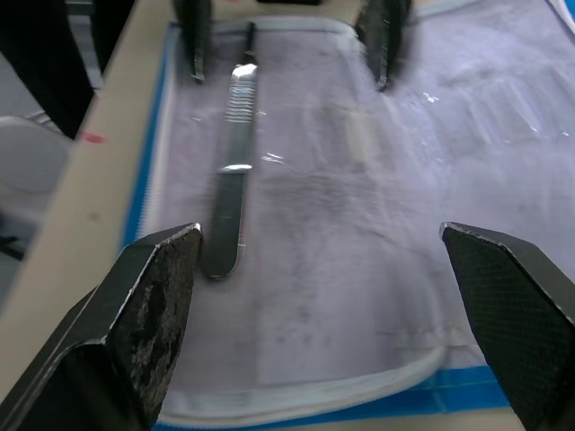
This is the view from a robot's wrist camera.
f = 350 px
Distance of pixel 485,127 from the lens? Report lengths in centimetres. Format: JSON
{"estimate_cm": 13.0}

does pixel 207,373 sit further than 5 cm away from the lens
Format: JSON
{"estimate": true}

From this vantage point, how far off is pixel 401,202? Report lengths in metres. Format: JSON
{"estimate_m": 0.116}

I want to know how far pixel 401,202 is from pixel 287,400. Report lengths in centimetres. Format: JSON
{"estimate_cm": 6.9}

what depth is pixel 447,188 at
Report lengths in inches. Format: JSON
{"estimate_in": 4.7}

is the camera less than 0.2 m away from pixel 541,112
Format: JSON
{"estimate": true}

